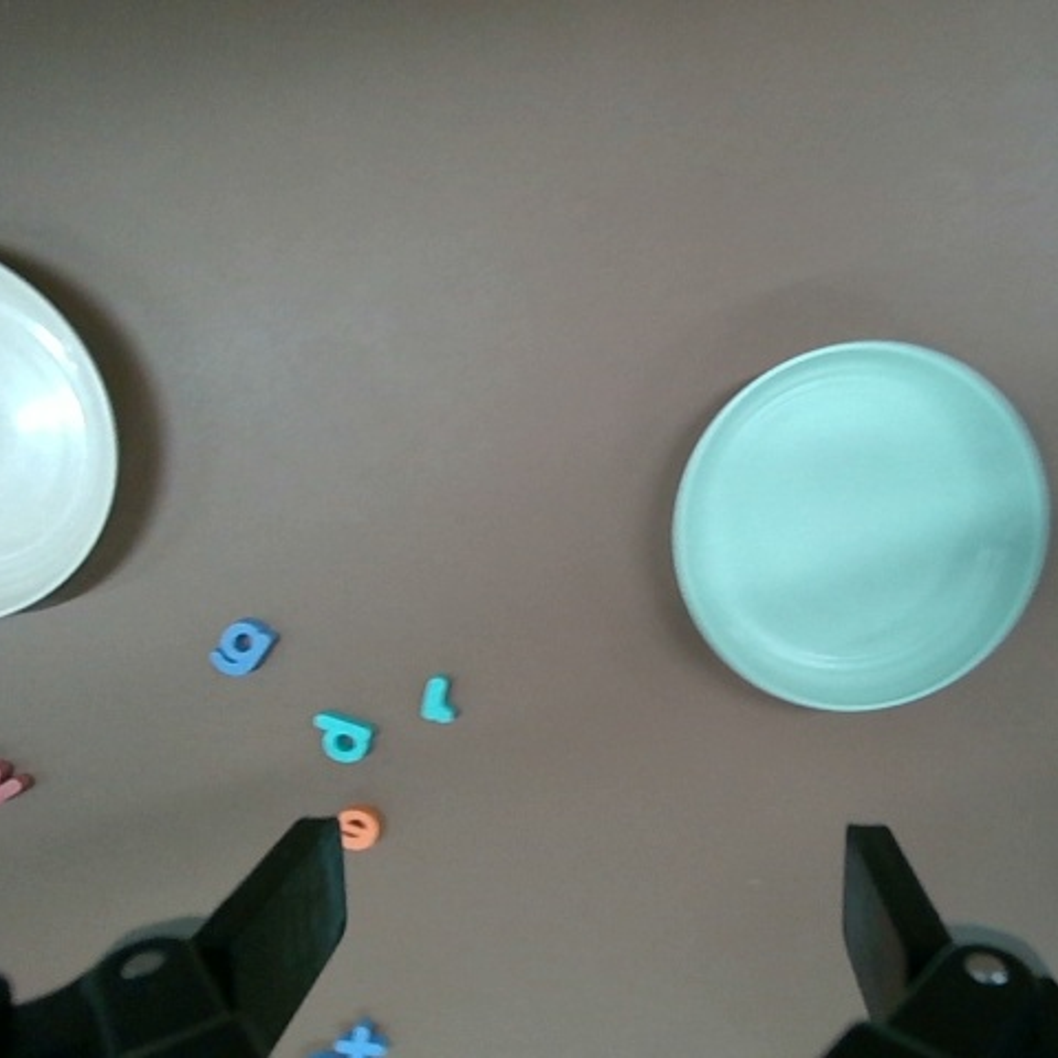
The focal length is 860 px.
The width of the plate at 860,519 is 0.20 metres.
From the viewpoint of this photo, the plate at 860,519 is 0.47 metres away.
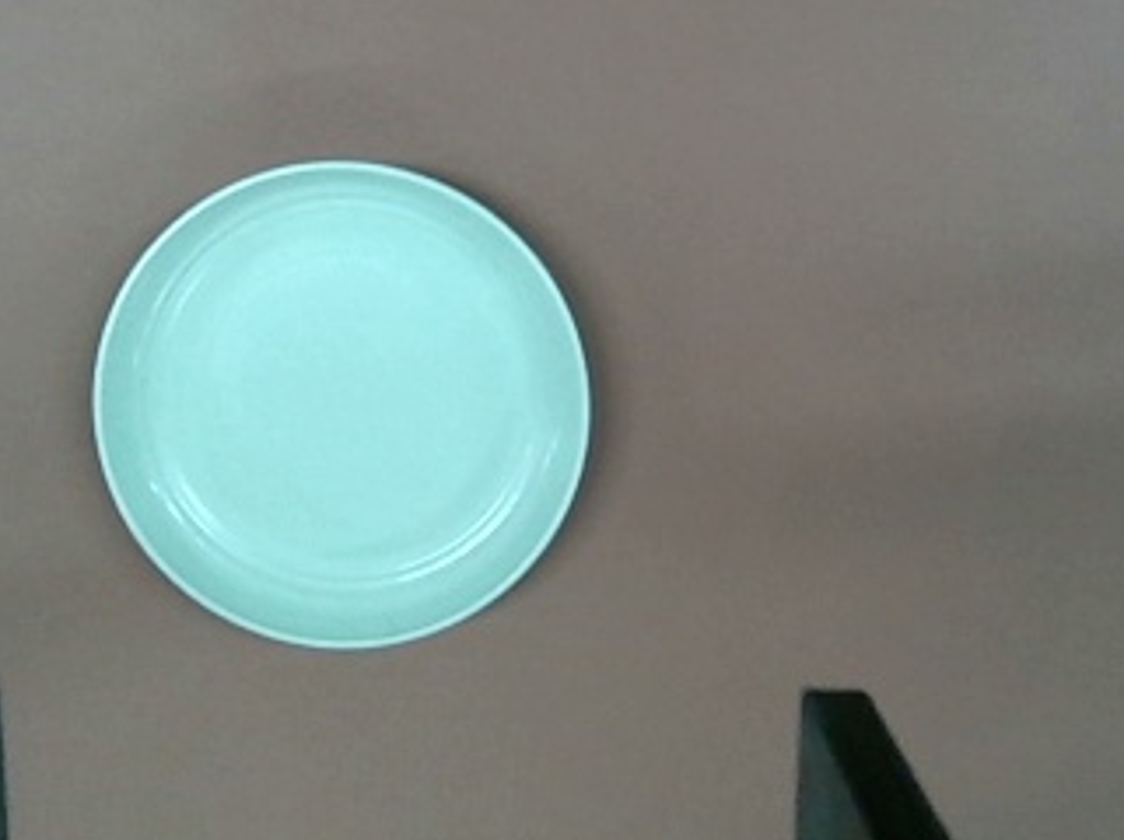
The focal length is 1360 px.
From the viewpoint of this photo, the plate at 341,362 is 0.56 metres away.
